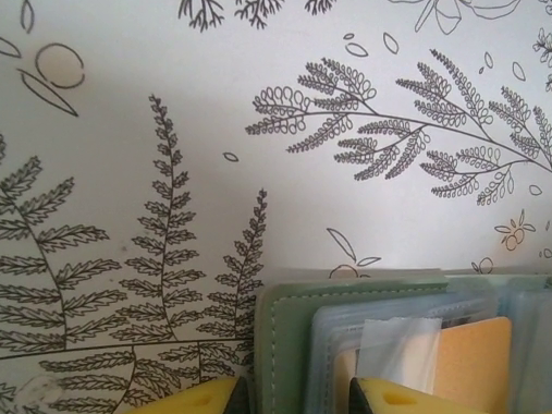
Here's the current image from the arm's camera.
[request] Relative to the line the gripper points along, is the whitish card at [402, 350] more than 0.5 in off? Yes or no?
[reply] Yes
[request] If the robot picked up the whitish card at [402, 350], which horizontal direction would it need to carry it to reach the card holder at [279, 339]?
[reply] Left
